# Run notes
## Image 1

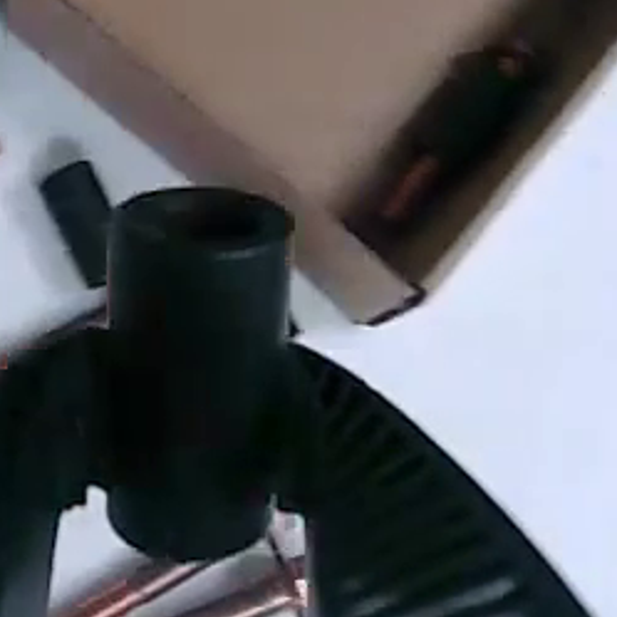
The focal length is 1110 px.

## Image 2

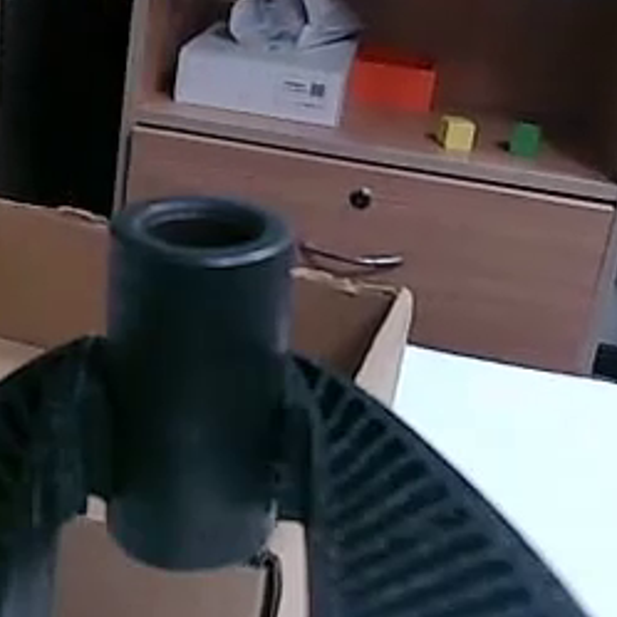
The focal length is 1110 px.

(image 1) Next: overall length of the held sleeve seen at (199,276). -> ~4.5cm
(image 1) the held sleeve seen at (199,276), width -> ~2.2cm
